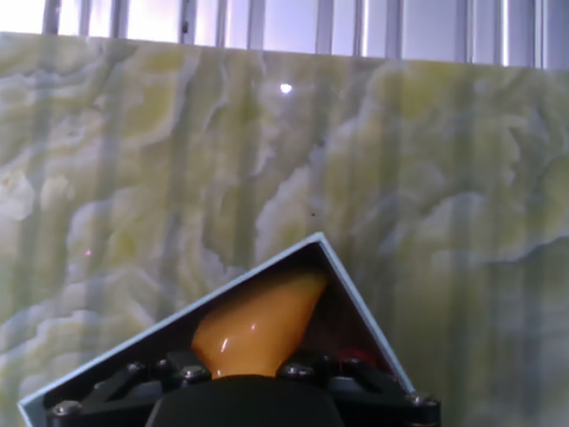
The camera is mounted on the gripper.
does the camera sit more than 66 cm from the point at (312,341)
no
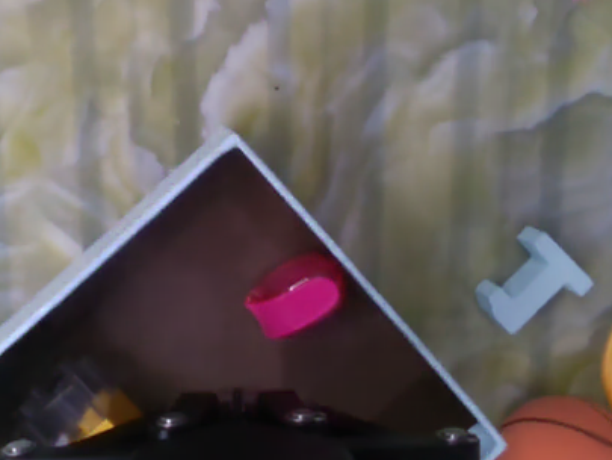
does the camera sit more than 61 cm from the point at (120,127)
no
